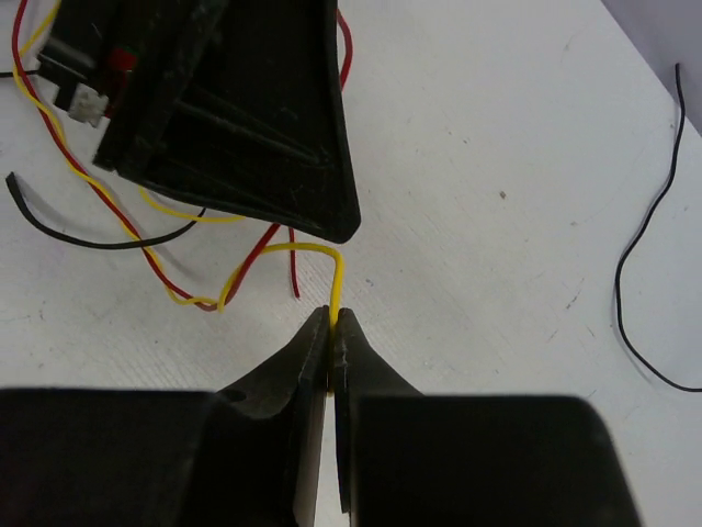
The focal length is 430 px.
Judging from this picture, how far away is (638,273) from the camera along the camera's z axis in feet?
1.286

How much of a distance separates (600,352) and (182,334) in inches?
13.68

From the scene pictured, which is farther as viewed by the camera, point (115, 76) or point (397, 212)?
point (397, 212)

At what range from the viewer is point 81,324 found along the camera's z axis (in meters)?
0.286

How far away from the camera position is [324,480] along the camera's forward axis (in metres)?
0.087

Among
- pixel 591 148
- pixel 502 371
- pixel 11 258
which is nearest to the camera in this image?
pixel 11 258

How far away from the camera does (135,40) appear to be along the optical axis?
104mm

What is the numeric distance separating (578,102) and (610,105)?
0.116 feet

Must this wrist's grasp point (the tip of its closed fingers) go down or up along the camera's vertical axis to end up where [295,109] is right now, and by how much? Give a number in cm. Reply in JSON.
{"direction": "up", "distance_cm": 6.2}

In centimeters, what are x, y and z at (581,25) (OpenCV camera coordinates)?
(21.8, -23.0, 40.1)

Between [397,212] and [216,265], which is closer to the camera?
[216,265]

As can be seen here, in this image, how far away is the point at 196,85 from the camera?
0.356 feet

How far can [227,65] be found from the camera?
10.9 centimetres

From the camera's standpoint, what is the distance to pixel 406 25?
0.359 meters

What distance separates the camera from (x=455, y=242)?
353 mm

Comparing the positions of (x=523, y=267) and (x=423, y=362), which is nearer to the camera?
(x=423, y=362)

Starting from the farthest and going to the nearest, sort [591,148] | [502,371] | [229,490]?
1. [591,148]
2. [502,371]
3. [229,490]

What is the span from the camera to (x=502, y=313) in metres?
0.357

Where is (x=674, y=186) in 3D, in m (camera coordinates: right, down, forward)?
(0.311, -0.081, 0.410)

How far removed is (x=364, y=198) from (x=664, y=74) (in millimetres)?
336

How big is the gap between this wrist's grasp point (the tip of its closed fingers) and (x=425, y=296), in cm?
20.4

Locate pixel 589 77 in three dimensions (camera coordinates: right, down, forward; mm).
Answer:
(223, -180, 398)

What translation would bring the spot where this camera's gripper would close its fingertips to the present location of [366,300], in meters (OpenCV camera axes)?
(0.018, 0.007, 0.183)

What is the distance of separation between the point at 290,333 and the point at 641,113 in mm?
390

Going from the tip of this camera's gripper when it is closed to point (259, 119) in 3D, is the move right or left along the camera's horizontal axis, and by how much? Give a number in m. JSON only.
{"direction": "left", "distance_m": 0.019}

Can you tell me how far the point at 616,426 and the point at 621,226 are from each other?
0.179 meters

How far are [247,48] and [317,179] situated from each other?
0.043 m
